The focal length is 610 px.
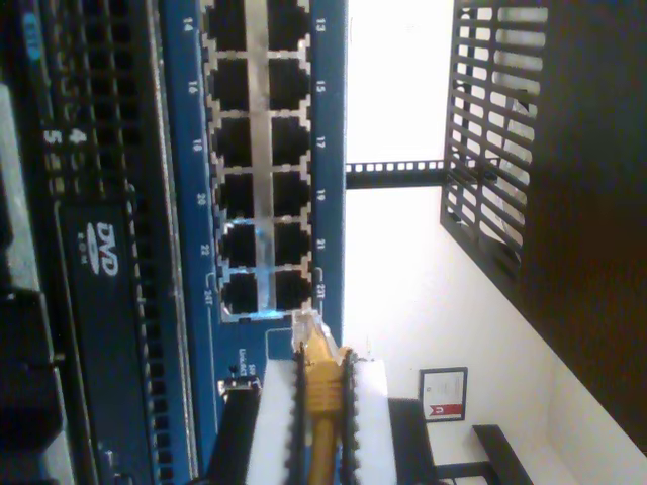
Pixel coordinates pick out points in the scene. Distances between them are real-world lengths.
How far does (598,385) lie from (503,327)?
2571mm

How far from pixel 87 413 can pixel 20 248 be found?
1.93 inches

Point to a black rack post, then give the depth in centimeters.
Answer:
(399,174), 87.9 centimeters

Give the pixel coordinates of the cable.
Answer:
(320, 405)

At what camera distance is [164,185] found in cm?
14.7

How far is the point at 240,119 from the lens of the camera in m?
0.153

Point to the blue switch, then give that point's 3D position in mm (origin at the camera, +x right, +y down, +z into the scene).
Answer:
(191, 202), at (-36, -10, 158)

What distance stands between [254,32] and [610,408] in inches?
10.48

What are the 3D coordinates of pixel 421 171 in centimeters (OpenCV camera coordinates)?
(13.0, -9.9, 88.5)

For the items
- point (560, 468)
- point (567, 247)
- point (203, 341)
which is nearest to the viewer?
point (203, 341)

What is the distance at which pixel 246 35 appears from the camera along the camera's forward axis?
0.482ft

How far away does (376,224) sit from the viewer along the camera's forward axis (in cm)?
251.6

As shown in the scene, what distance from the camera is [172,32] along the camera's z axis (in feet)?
0.472

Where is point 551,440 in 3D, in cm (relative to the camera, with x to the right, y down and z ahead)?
(108.4, 98.3, 305.0)

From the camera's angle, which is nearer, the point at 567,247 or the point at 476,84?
the point at 567,247

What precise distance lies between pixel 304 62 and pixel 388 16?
4.530ft

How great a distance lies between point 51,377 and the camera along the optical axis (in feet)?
0.518

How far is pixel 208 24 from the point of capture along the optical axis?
145mm

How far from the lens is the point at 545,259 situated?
37.5 cm

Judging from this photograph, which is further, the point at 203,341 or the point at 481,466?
the point at 481,466
